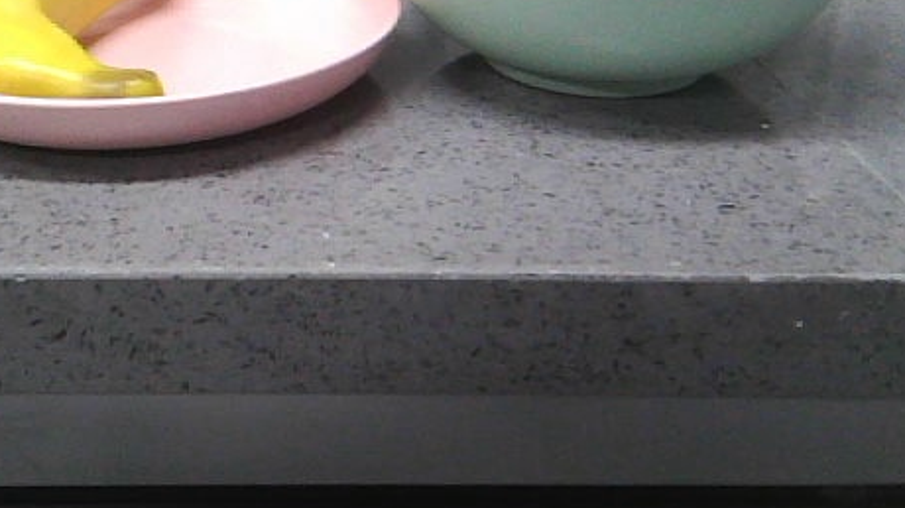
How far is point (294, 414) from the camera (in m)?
0.292
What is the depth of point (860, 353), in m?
0.259
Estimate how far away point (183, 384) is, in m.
0.264
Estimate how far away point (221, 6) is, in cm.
44.5
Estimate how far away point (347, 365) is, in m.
0.262
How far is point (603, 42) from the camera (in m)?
0.304
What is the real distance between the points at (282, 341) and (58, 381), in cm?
6.3
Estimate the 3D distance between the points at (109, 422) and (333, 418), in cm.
6.8
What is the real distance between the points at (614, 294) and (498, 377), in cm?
3.9
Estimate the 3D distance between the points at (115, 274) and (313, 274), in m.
0.052
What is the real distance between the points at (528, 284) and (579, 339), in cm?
2.3
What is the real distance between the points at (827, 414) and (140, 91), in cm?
22.8
